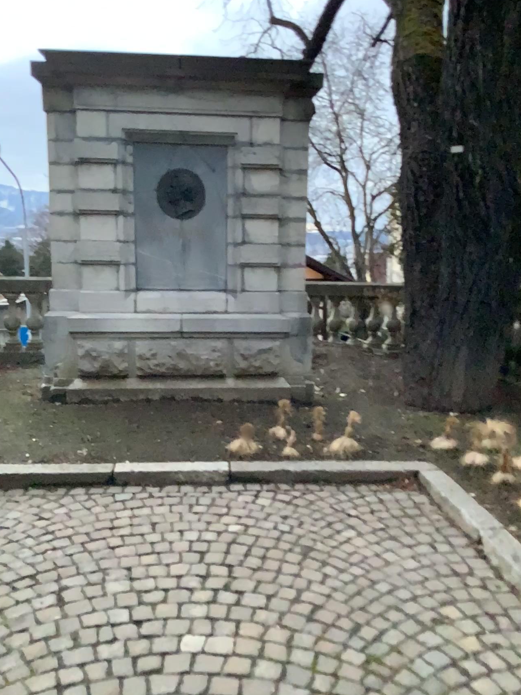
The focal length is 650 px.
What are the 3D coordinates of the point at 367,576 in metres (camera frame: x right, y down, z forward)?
(0.49, 1.06, 2.99)

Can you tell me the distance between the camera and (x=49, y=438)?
444 centimetres

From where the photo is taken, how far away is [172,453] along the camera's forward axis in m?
4.33

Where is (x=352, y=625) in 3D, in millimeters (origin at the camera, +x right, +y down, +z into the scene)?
(368, 1112, 2600)

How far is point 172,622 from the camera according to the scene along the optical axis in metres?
2.56

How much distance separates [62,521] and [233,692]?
160 cm

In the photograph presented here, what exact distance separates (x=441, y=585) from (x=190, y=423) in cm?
235

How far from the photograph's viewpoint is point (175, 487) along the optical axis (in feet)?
13.0

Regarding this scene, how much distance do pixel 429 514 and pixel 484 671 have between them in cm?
134

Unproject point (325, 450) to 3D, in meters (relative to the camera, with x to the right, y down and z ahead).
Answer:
(0.44, 0.71, 4.43)

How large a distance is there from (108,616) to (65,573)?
0.43m

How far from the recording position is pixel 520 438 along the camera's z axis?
419 cm

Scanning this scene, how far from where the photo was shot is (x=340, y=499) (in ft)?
12.6

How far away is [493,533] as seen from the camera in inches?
126

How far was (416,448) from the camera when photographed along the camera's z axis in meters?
4.42

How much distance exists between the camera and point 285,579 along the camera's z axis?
2.92 meters

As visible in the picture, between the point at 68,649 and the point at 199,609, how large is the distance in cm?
53
